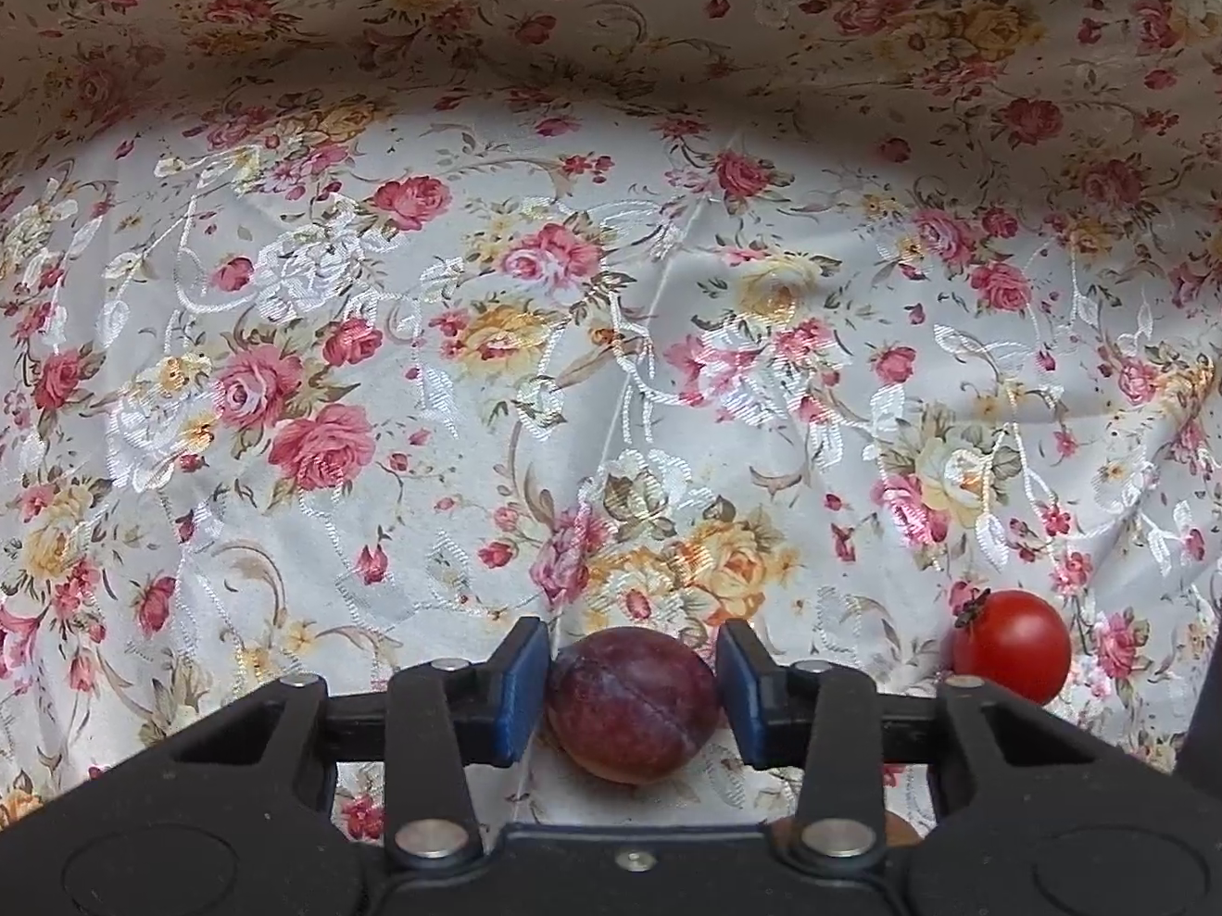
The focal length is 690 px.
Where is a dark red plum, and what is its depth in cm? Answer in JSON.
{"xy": [633, 704], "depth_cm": 12.8}
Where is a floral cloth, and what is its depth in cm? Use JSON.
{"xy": [540, 332], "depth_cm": 19.2}
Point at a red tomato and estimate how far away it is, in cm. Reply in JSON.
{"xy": [1013, 646], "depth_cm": 15.6}
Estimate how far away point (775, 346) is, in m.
0.202
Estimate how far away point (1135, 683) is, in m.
0.182
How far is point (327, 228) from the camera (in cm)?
19.4
